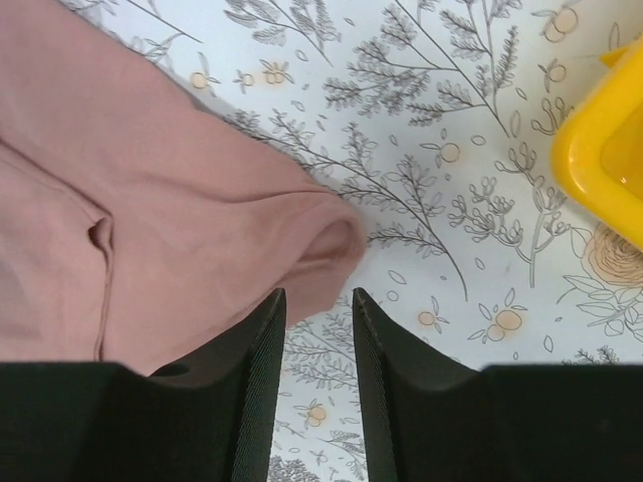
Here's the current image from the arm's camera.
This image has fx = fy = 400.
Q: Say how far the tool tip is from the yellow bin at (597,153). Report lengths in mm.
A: My estimate: 103 mm.
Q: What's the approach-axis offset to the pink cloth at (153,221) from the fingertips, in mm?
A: About 77 mm, forward only.
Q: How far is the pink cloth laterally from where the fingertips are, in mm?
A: Estimate: 97 mm to the left.
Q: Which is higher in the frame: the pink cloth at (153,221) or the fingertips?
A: The pink cloth at (153,221) is higher in the frame.
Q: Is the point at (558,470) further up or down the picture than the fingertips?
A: In the picture, the point at (558,470) appears further down.
